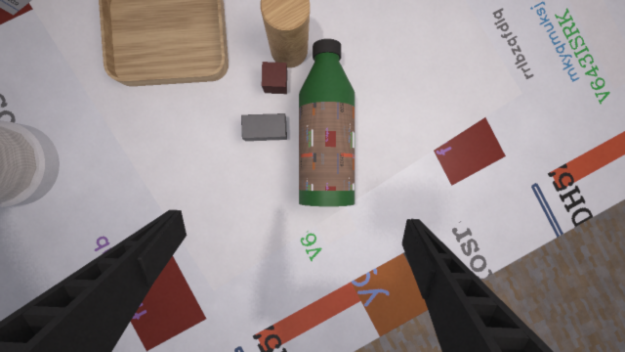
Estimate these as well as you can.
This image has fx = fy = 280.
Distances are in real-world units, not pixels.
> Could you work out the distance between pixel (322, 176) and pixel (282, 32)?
13.2 centimeters
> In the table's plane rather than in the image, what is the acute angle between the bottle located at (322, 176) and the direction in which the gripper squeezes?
88°
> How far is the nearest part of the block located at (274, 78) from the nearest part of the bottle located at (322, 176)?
1.6 centimeters
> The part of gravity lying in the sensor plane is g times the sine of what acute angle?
2°
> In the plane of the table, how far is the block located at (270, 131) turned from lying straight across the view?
2°
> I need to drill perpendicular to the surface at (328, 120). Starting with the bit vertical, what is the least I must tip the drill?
2°
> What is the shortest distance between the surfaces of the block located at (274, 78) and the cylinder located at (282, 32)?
0.4 centimeters
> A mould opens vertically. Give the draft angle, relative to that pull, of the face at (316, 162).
66°
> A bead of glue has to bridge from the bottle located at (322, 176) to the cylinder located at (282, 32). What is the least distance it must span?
0.6 centimeters
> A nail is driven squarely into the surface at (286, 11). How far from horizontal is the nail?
90°
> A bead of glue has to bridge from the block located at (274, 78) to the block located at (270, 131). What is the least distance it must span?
2.7 centimeters
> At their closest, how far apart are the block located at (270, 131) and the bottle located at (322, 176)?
1.4 centimeters
